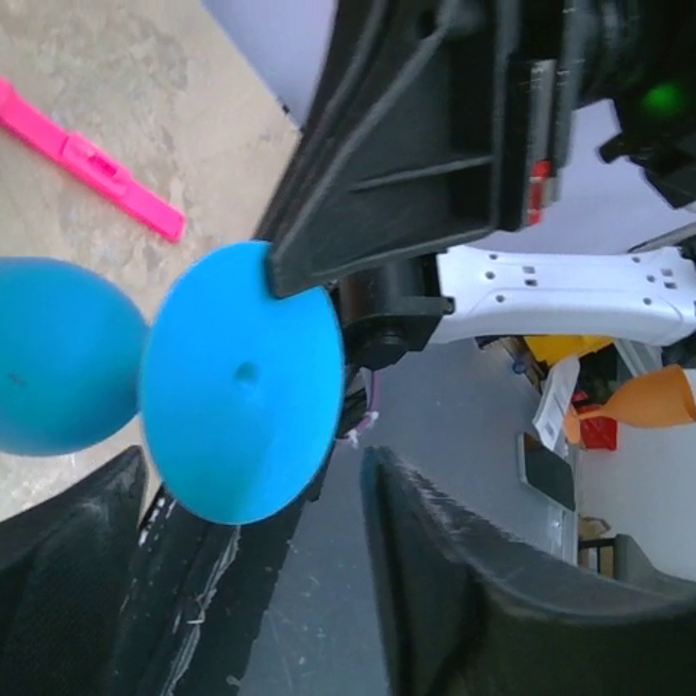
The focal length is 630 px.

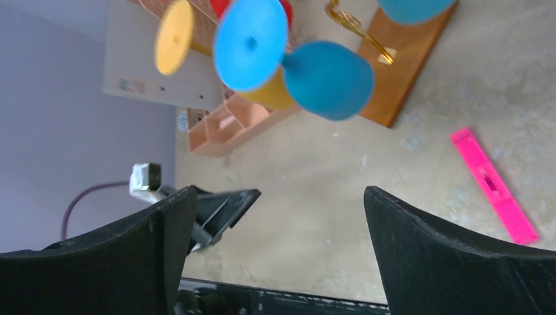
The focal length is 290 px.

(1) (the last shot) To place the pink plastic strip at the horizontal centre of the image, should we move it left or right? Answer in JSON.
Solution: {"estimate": "left"}
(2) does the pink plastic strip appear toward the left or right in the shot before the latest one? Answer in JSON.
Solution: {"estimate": "left"}
